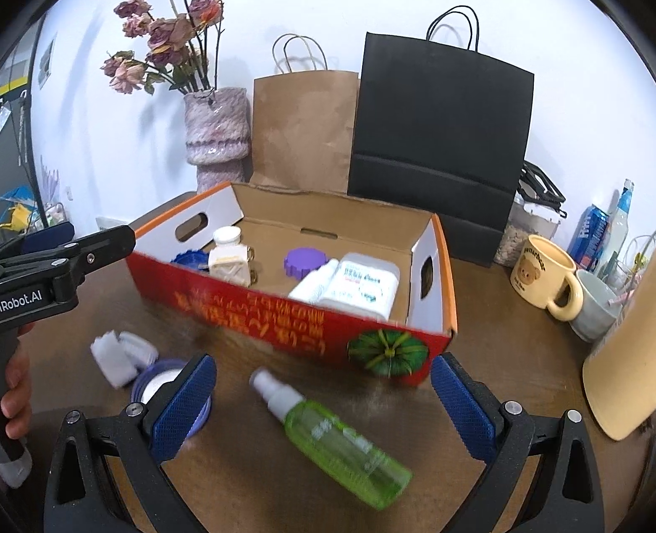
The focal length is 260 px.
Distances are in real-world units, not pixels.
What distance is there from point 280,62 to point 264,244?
37.0 cm

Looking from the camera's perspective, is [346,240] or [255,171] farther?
[255,171]

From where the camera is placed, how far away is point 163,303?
0.788ft

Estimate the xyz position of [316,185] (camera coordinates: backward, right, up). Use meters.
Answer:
(-0.424, -0.019, 0.137)

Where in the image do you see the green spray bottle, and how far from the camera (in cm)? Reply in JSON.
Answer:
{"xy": [341, 439], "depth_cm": 12.6}

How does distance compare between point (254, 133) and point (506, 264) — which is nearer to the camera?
point (506, 264)

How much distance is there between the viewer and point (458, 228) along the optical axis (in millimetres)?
353

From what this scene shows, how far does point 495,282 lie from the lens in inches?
12.83

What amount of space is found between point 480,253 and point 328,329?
309mm

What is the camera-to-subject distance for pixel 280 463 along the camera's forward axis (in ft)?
0.43

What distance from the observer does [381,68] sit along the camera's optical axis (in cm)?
27.3

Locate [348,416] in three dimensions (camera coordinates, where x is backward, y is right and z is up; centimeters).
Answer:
(-16.6, 1.6, -11.0)

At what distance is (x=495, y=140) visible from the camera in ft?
0.89

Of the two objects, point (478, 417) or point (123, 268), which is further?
point (123, 268)

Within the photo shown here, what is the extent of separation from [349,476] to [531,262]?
1.139ft

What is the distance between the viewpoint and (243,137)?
0.43 m

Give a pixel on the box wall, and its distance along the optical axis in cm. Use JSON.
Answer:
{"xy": [253, 306], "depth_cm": 18.5}

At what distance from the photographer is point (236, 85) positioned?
424 mm

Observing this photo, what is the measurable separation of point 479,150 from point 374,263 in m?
0.23
